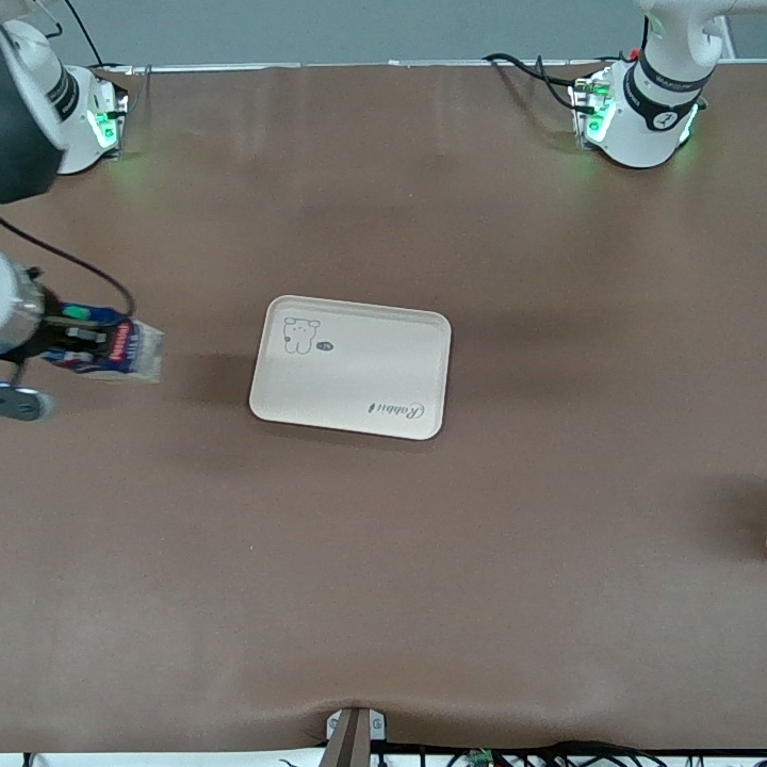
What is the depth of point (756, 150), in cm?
128.0
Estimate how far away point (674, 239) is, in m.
1.214
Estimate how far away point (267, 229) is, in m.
1.243
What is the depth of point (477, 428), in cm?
110.0
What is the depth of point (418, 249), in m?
1.219
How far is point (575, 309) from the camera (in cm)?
116.7
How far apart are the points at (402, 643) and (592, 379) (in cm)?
50.5
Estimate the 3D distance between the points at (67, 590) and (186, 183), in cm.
72.0
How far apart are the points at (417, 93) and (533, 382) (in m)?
0.602
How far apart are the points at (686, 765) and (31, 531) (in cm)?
98.3
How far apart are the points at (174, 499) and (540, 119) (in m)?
0.943
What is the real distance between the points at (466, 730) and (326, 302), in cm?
67.4
